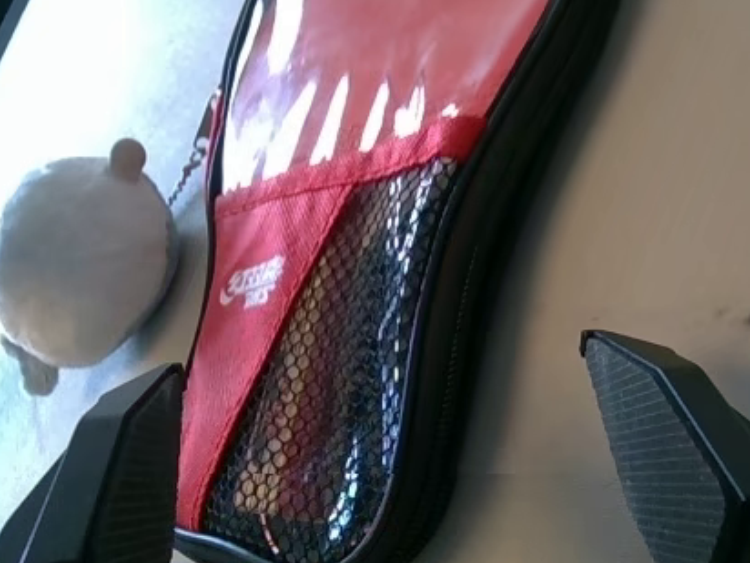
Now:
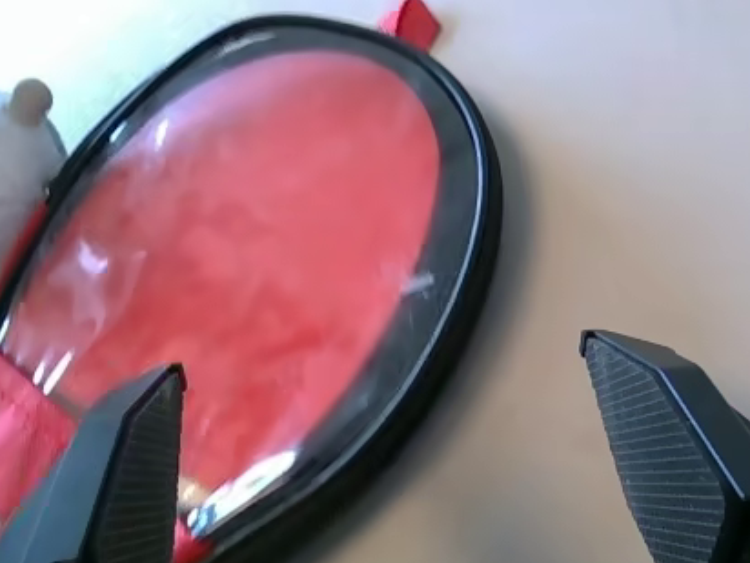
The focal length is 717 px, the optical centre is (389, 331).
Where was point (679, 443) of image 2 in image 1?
on the gripper
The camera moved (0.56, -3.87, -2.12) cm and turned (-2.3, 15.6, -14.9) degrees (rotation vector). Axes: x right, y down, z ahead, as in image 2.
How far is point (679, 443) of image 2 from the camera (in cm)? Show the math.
In image 1: it moves with the camera, so can't triangulate
Depth ≈ 9.6 cm
